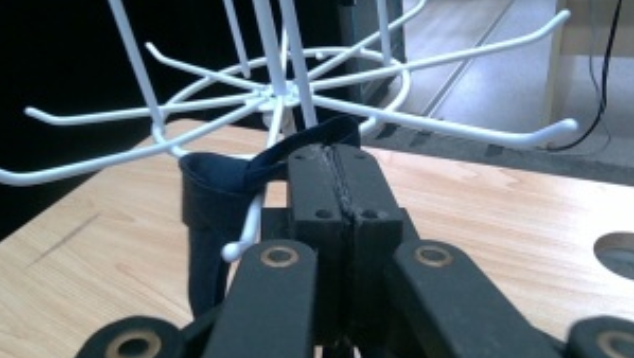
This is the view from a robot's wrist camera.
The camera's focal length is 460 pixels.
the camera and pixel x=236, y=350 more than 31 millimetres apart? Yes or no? Yes.
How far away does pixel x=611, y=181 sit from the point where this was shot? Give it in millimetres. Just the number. 1363
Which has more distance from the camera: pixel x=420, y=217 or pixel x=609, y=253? pixel x=420, y=217
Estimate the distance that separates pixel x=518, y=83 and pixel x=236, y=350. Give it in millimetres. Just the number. 2052
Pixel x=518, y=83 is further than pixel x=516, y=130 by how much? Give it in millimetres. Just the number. 264
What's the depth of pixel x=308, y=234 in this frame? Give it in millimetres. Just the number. 79
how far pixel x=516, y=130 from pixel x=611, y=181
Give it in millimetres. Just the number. 352
